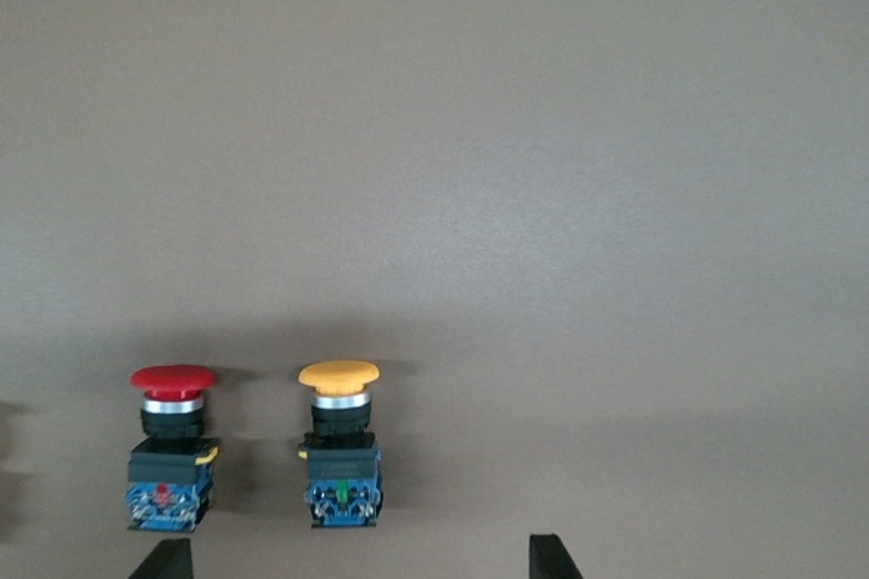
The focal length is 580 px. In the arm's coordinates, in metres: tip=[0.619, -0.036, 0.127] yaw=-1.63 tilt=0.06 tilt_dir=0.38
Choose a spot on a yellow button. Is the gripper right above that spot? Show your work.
Yellow button: pixel (341, 447)
Spot straight below the gripper: (380, 444)
Offset right in the picture ≈ -0.018 m
Offset up in the picture ≈ 0.001 m
Picture right, in the arm's axes = (cos(yaw), sin(yaw)) = (cos(-1.63), sin(-1.63)) = (-0.059, -0.998)
Picture up, in the arm's axes = (-sin(yaw), cos(yaw)) = (0.998, -0.059)
Move = offset right · picture right + offset up · picture up = -0.018 · (-0.059, -0.998) + 0.001 · (0.998, -0.059) = (0.002, 0.018) m
Goal = tip + move = (0.619, -0.036) + (0.002, 0.018) = (0.621, -0.018) m
Distance to move = √(0.002² + 0.018²) = 0.018 m
Lined up (within 0.02 m)? 0.018 < 0.02, so yes
